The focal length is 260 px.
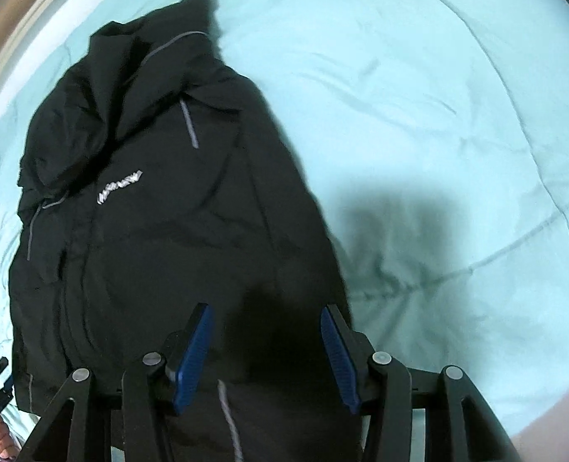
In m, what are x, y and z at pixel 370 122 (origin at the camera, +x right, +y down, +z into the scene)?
(0.072, -0.090, 0.190)

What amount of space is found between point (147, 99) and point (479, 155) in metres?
0.326

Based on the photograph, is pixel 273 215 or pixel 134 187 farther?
pixel 134 187

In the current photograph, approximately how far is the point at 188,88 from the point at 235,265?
0.608 feet

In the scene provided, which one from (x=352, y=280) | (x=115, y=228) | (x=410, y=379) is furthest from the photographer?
(x=115, y=228)

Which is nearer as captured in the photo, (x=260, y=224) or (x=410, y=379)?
(x=410, y=379)

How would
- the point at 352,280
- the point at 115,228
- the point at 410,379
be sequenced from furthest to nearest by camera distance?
the point at 115,228, the point at 352,280, the point at 410,379

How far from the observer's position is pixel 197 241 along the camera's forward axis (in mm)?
184

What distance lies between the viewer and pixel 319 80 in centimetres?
21.0

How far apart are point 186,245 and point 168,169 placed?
8.4cm

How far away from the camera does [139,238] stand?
7.84 inches

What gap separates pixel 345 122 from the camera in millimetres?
194

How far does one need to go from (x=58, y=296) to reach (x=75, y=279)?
2.08 inches

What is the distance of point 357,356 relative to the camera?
0.079 metres

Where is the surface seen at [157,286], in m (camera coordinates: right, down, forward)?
(-0.097, 0.042, 0.177)

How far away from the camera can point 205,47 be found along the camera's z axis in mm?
223

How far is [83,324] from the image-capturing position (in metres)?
0.193

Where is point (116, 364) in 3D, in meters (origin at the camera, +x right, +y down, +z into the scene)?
(-0.155, 0.122, 0.175)

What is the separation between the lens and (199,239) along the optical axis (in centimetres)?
18.4

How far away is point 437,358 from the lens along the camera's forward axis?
14.2 cm

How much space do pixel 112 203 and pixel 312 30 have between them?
0.970ft

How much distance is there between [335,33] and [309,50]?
0.136ft

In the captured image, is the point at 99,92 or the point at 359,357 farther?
the point at 99,92
